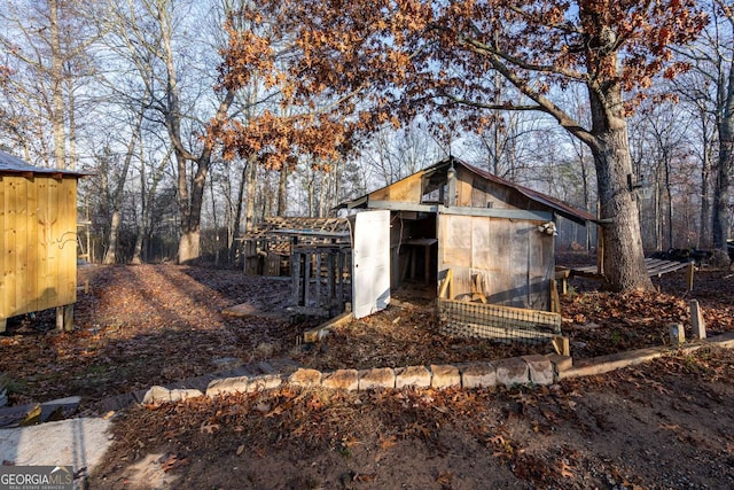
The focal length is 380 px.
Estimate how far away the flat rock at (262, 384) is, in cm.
395.1
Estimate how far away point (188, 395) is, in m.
3.781
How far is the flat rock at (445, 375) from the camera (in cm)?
417.2
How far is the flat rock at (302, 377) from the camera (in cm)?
399.5
